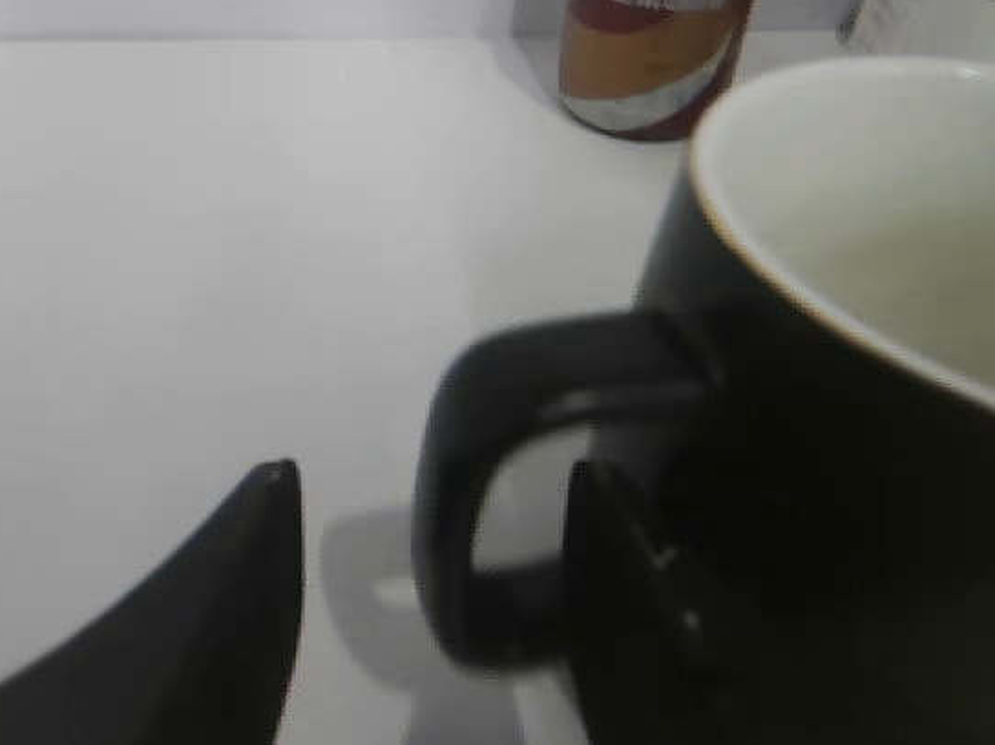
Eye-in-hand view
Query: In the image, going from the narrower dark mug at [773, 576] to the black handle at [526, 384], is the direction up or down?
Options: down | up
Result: up
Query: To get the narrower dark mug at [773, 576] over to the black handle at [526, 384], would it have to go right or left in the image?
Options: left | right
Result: left
